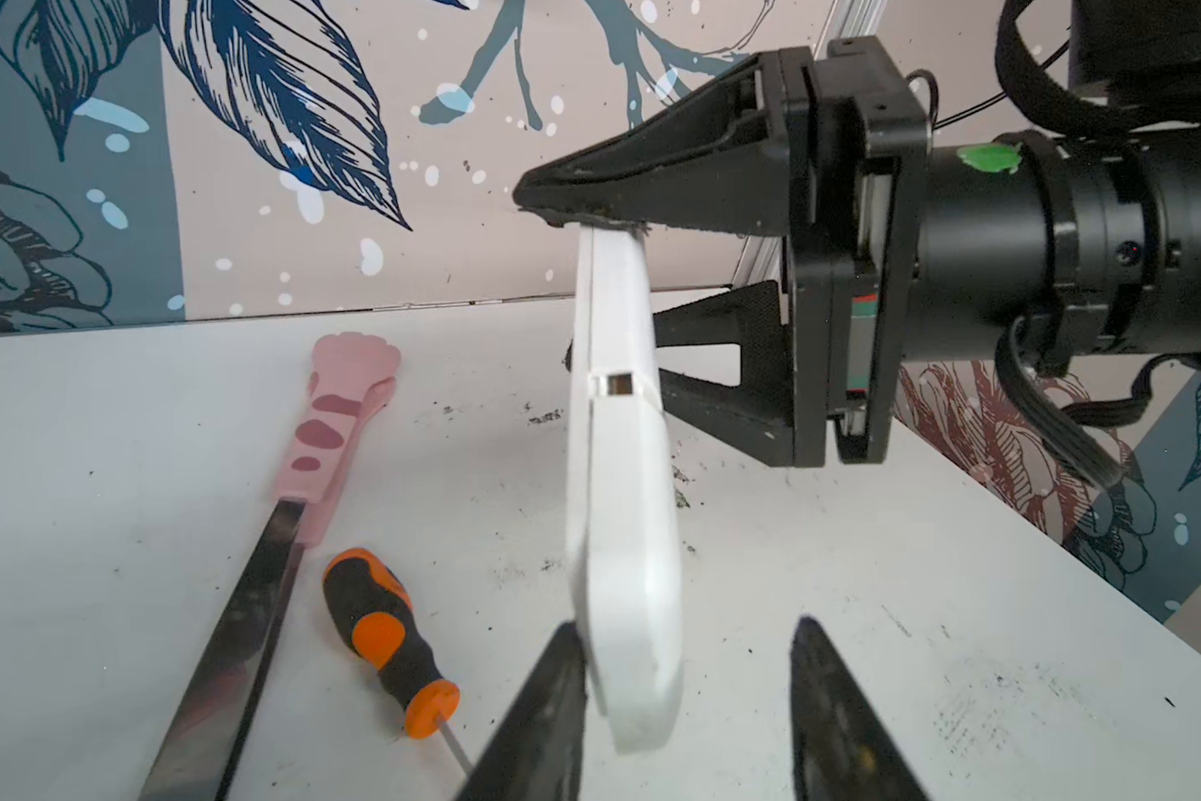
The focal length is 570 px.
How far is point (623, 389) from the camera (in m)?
0.110
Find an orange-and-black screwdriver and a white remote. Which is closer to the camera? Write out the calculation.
Orange-and-black screwdriver: pixel (382, 630), depth ~ 22.1 cm
White remote: pixel (623, 524), depth ~ 8.9 cm
Comparison: 8.9 < 22.1
Closer to the camera: white remote
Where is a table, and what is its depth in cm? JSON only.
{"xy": [51, 490], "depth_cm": 24.5}
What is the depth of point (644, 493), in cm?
9.3
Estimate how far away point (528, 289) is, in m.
0.561
